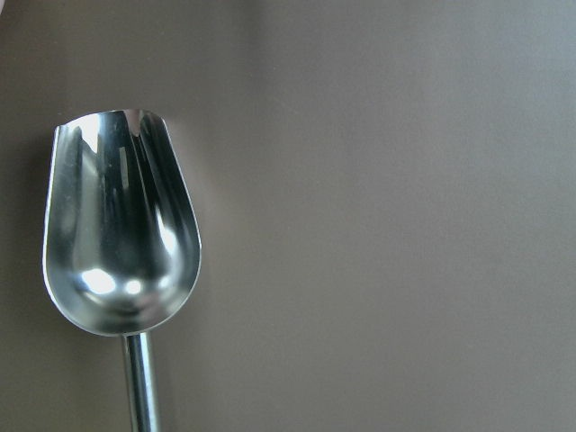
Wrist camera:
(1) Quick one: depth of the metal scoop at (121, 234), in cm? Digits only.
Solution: 27.1
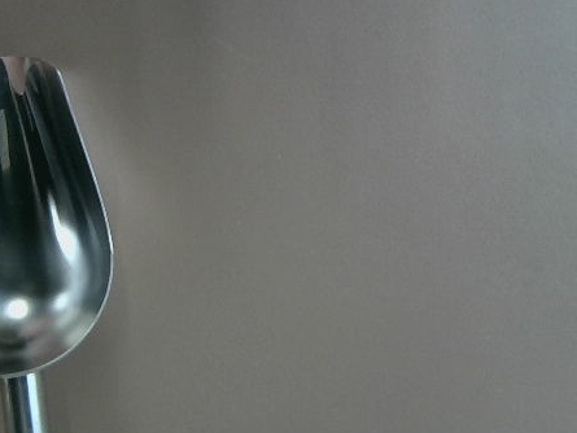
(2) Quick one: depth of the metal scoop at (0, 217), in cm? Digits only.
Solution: 26.7
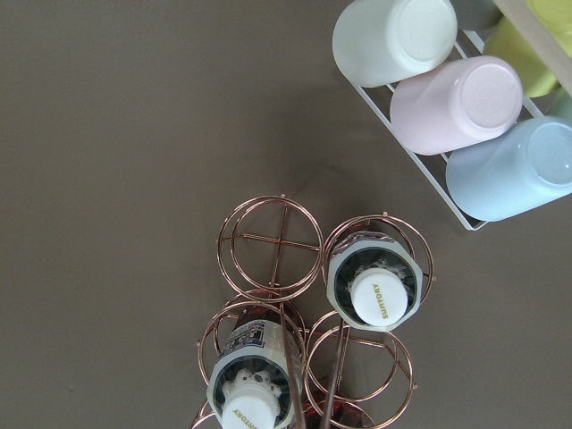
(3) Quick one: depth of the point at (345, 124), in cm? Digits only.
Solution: 45.1
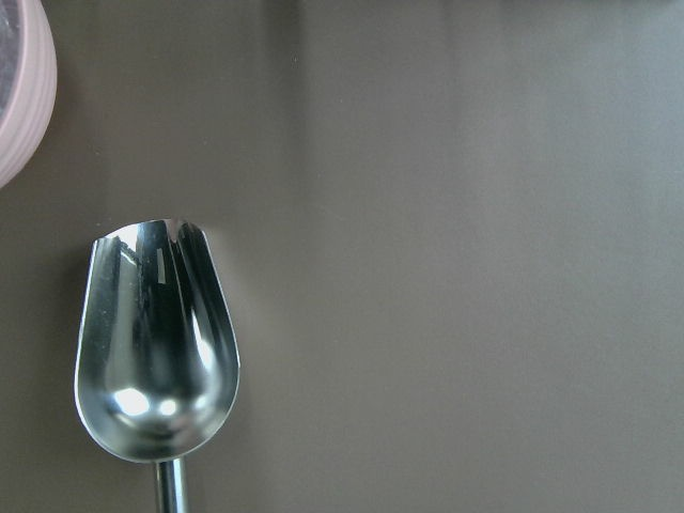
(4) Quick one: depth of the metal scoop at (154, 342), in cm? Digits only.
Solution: 30.6
